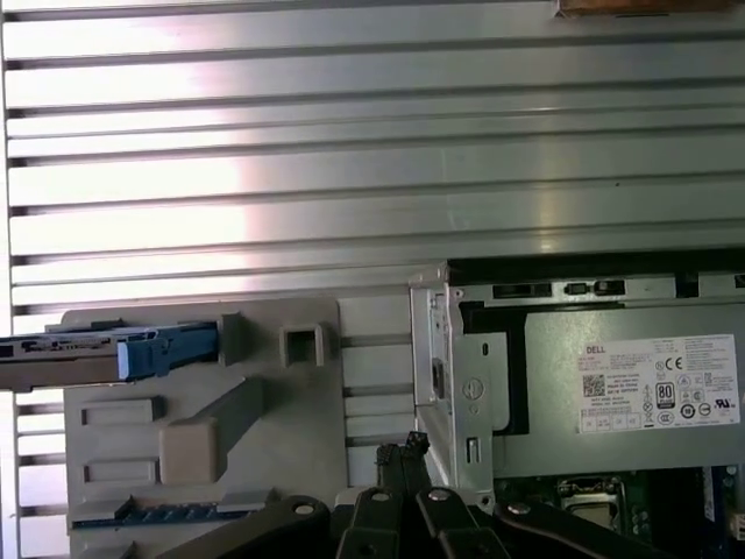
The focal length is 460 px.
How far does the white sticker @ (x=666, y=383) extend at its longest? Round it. roughly 3 inches
